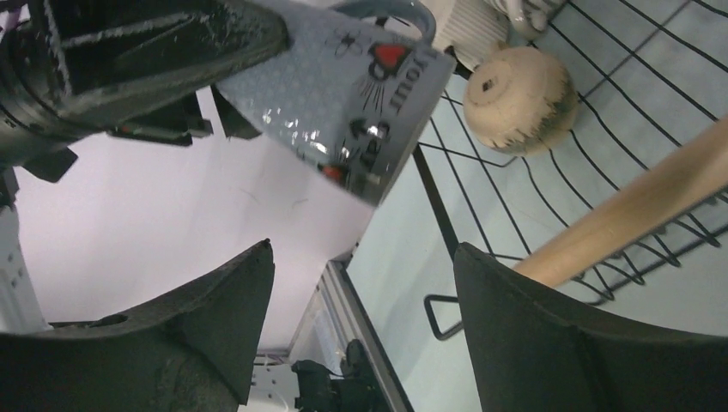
**Question:** Could you tell me how far apart the point at (x=103, y=181) and the point at (x=684, y=31) really are? I need it in mm.
**Answer:** 743 millimetres

**Question:** Could you tell me how far apart the point at (x=636, y=158) and the point at (x=415, y=312) really are? I need it in mm.
**Answer:** 337 millimetres

**Question:** Could you tell me how far apart the point at (x=641, y=40) and the point at (x=96, y=172) really are? I need it in mm.
**Answer:** 718 millimetres

**Question:** The point at (x=103, y=181) is how far from the camera? I need it in mm.
**Answer:** 575 millimetres

**Question:** which one closer to camera, the point at (x=641, y=40) or the point at (x=404, y=379)?
**Answer:** the point at (x=641, y=40)

**Question:** Say the depth of the point at (x=636, y=158). I need it in mm.
**Answer:** 323 millimetres

**Question:** the point at (x=684, y=31) vs the point at (x=96, y=172), which is further away
**Answer:** the point at (x=96, y=172)

**Question:** Camera distance of the point at (x=415, y=312)? I need it in mm.
**Answer:** 541 millimetres

